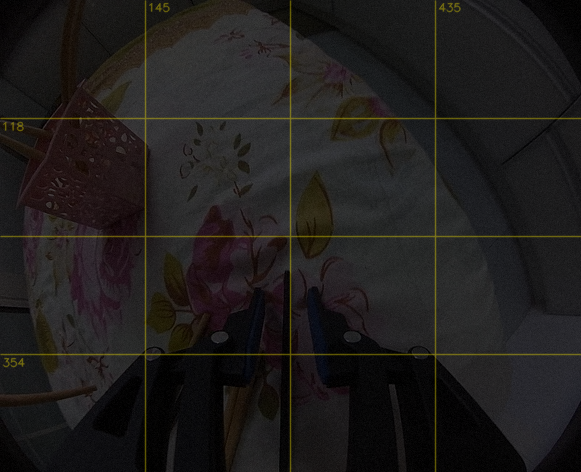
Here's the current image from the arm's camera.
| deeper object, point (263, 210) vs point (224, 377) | point (263, 210) |
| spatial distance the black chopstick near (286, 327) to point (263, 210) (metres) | 0.073 |
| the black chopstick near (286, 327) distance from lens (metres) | 0.126 |
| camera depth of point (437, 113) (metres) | 0.462 |
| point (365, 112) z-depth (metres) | 0.141 |
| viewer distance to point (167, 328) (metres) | 0.137 |
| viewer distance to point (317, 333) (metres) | 0.088 |
